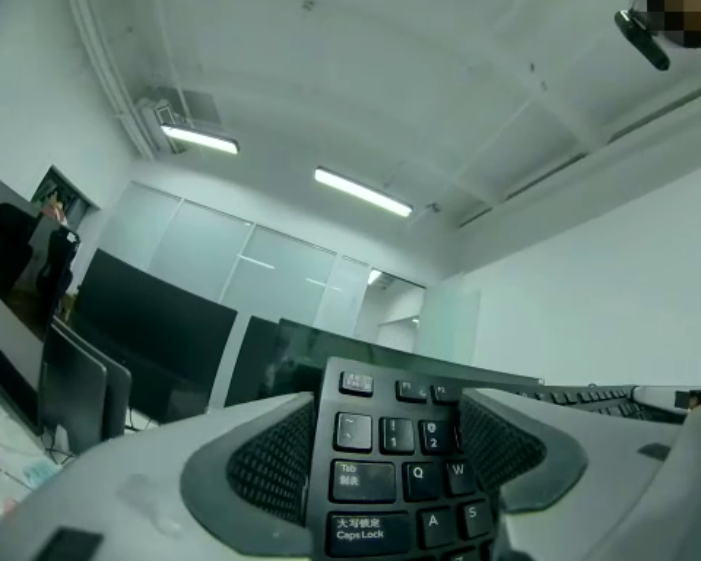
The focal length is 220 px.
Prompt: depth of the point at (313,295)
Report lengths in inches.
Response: It's 107.5 inches away.

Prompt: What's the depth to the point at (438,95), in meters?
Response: Roughly 1.641 meters from the viewpoint.

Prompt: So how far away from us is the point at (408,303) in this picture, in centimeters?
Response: 329.4 centimeters or so.

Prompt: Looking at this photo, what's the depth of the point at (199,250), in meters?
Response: Close to 2.573 meters.

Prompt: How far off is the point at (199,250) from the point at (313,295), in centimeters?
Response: approx 156.0 centimeters

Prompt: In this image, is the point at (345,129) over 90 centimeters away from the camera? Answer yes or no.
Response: yes

